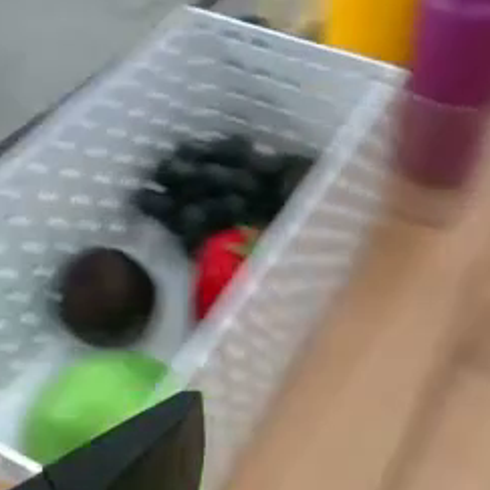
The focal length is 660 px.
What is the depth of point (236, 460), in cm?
34.9
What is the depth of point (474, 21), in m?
0.384
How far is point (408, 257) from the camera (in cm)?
44.5
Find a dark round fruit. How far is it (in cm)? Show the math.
Position in the image: (103, 281)
Opposite edges: (59, 297), (156, 297)
Span in pixels = 156 - 59 = 97 px
Actual span ≈ 5.2 cm
Depth = focal length * actual span / span in pixels = 660 * 5.2 / 97 = 35.4 cm
